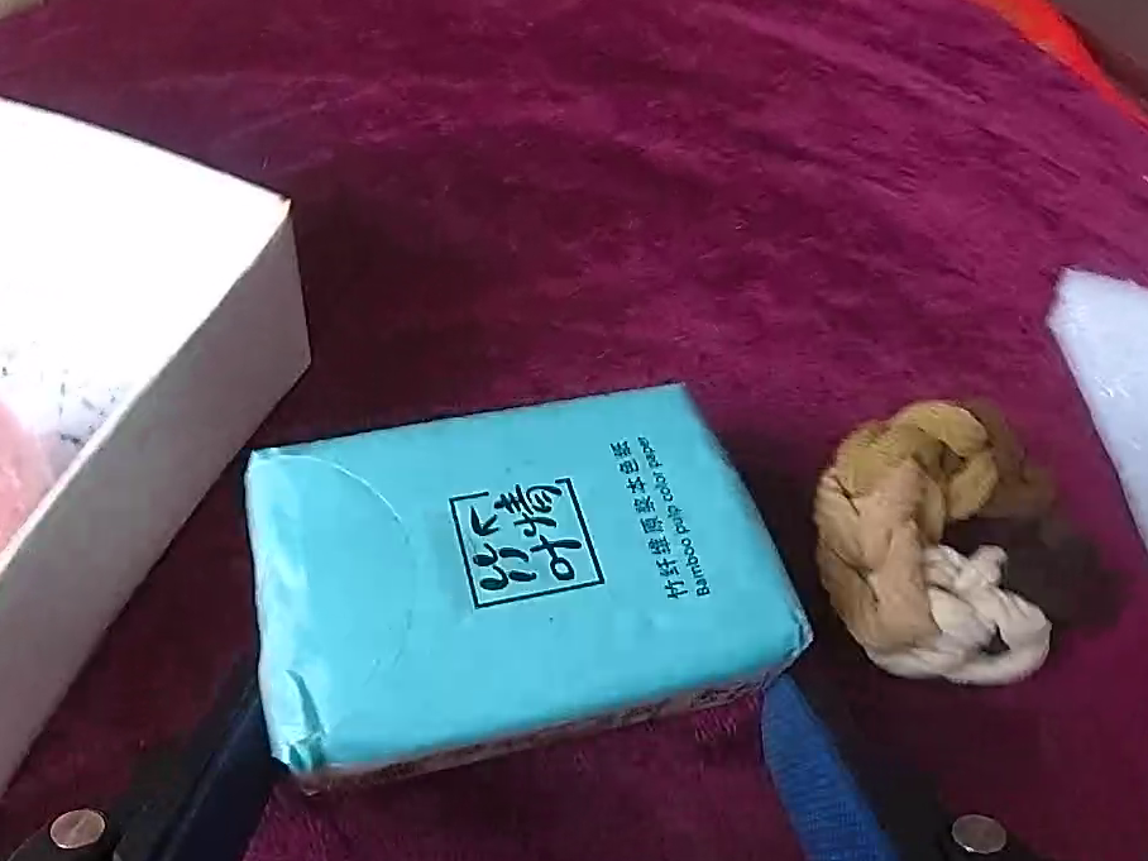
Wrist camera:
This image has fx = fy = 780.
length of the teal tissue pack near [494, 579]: 7.1 centimetres
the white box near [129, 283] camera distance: 15.3 centimetres
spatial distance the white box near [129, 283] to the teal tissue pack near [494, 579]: 11.3 centimetres
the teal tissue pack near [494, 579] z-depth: 10.2 centimetres
